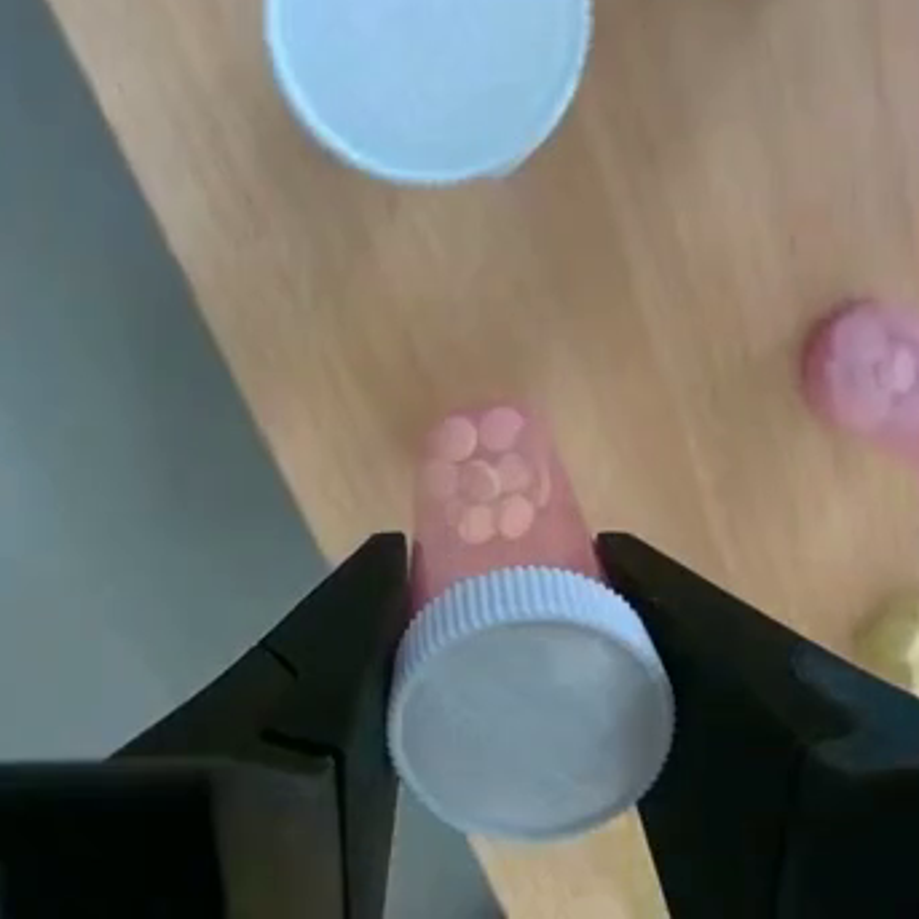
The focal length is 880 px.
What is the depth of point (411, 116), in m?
0.07
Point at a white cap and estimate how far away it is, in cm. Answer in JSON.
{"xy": [531, 692], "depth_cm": 7.8}
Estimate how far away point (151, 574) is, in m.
0.19
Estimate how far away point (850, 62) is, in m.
0.13
